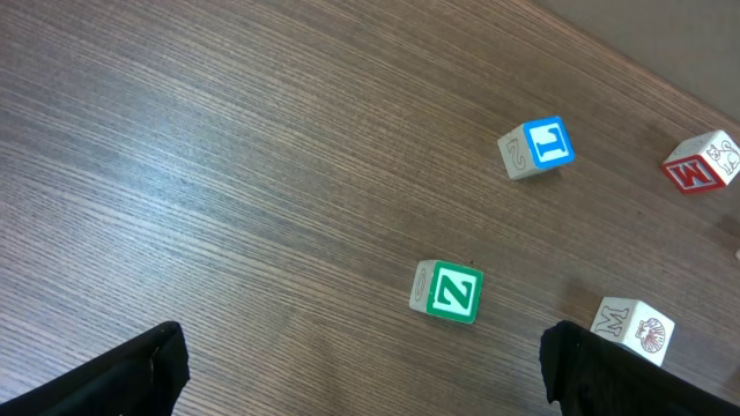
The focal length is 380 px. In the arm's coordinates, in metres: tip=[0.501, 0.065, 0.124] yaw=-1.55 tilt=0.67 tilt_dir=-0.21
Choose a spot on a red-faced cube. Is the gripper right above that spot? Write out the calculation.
Red-faced cube: pixel (702, 163)
Where the gripper would land: (328, 307)
Gap right in the picture ≈ 0.259 m
Gap up in the picture ≈ 0.100 m
Picture right, in the arm's axes = (cos(yaw), sin(yaw)) = (cos(-1.55), sin(-1.55)) = (0.021, -1.000)
Picture up, in the arm's axes = (-sin(yaw), cos(yaw)) = (1.000, 0.021)
Move = gap right × picture right + gap up × picture up = 0.259 × (0.021, -1.000) + 0.100 × (1.000, 0.021) = (0.105, -0.257) m
Goal = tip + move = (0.501, 0.065) + (0.105, -0.257) = (0.606, -0.192) m
Length of the move = √(0.105² + (-0.257)²) = 0.278 m
Lined up (within 0.02 m)? 0.278 ≥ 0.02, so no
